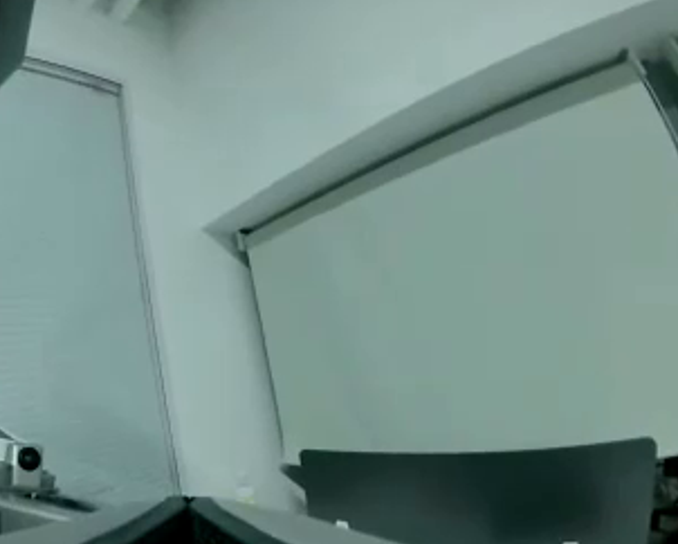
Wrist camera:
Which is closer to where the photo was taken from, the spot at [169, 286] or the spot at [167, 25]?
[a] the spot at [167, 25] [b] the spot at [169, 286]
b
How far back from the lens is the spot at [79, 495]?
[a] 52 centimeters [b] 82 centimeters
a
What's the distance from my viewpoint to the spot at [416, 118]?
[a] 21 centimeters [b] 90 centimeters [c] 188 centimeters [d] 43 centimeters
b
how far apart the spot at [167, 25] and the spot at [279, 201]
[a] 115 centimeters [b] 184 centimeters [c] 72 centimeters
a
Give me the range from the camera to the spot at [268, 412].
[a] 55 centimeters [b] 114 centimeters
b
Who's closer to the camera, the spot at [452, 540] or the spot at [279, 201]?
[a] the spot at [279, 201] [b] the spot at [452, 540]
b
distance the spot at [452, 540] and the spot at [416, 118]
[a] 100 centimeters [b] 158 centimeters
a
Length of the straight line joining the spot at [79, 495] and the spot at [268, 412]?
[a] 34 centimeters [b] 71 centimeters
b
